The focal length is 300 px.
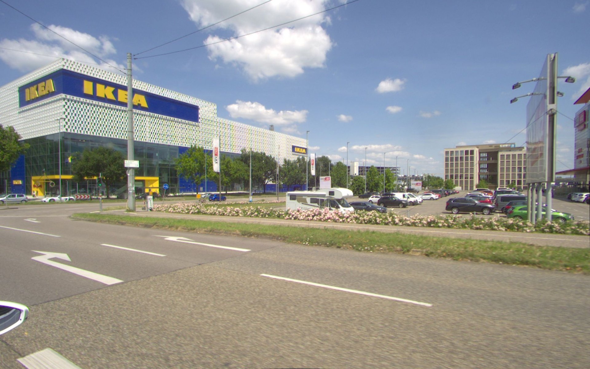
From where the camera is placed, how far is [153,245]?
8616mm

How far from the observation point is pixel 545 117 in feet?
35.5

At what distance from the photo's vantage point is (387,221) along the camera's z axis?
42.8 feet

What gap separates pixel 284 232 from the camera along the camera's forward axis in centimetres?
1008

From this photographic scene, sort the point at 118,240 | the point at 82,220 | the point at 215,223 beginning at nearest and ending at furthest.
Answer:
the point at 118,240, the point at 215,223, the point at 82,220

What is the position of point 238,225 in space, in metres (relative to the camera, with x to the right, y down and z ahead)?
(-2.22, 1.35, 11.85)

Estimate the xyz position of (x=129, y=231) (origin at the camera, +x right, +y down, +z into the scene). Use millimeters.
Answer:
(-6473, 1560, 11792)

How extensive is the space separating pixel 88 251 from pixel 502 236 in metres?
11.9

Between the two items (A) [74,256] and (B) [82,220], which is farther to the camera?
(B) [82,220]

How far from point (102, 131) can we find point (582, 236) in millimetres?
93743

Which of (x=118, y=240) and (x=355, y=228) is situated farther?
(x=355, y=228)

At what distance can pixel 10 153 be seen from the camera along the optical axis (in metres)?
56.6

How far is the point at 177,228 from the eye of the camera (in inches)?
496

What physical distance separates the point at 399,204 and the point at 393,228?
1359 inches

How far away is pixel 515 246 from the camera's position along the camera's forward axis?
723cm

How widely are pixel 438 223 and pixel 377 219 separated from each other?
244 cm

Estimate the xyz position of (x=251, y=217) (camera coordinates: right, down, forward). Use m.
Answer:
(-2.39, 1.45, 16.57)

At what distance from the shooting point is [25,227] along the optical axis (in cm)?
1323

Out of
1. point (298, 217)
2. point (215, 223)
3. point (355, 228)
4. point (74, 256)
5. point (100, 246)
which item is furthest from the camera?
point (298, 217)

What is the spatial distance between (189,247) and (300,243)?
3.21m

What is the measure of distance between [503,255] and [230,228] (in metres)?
8.37

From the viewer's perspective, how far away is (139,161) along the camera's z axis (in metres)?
23.8

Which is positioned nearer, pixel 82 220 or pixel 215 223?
pixel 215 223
